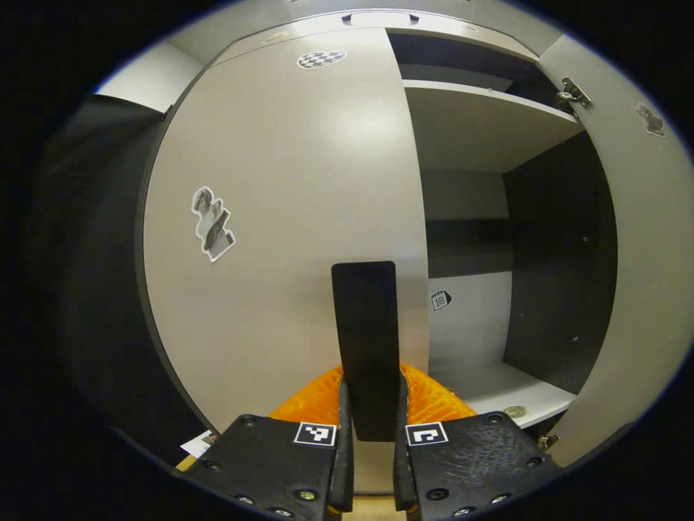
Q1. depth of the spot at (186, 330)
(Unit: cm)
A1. 15.0

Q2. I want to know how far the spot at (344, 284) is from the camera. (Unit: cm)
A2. 10.4

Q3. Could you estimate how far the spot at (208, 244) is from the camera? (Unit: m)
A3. 0.144

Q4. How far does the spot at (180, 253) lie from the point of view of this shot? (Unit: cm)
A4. 14.7

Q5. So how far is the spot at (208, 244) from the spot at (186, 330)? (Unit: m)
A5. 0.084

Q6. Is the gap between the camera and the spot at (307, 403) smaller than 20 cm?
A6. Yes

